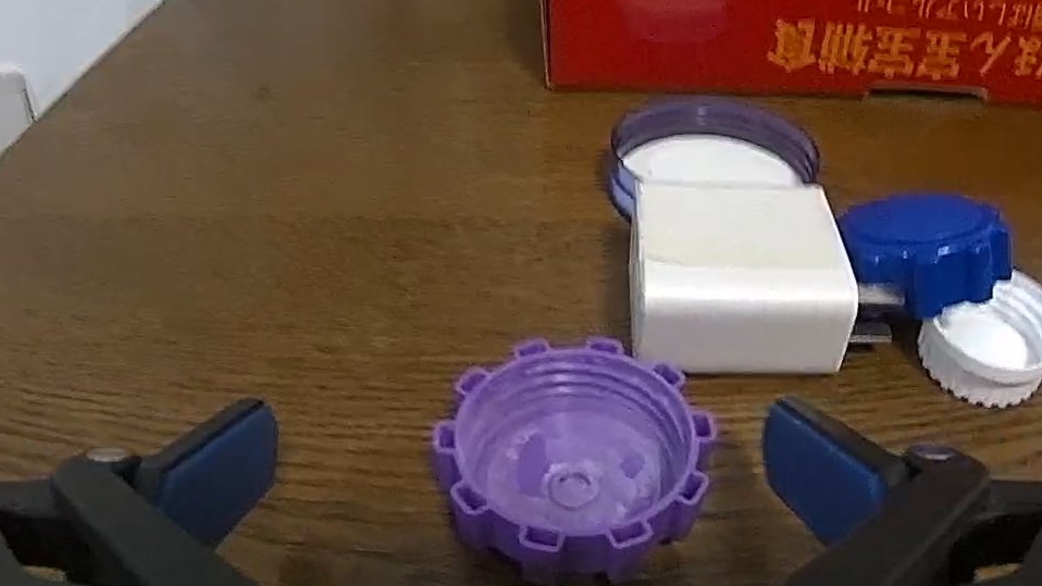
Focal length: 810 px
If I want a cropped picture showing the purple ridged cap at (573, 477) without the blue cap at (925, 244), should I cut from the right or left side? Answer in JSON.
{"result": "right"}
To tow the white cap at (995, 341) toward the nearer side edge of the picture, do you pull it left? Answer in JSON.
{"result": "no"}
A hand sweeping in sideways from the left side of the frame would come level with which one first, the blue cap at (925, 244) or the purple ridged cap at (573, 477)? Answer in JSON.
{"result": "the purple ridged cap"}
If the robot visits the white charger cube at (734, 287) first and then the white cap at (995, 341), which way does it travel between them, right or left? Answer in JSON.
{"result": "right"}
